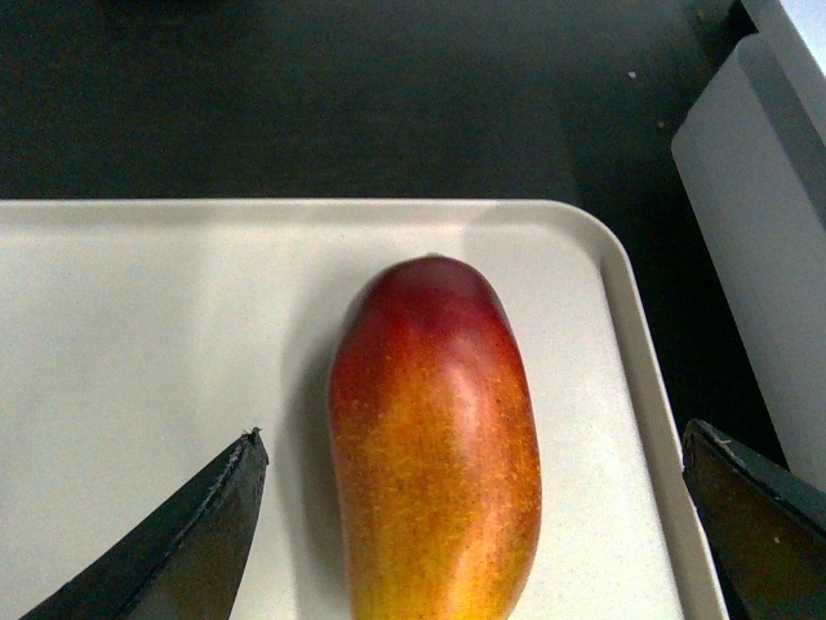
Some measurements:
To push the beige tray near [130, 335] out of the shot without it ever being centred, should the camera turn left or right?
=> Right.
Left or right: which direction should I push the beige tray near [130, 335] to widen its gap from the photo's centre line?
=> Left.
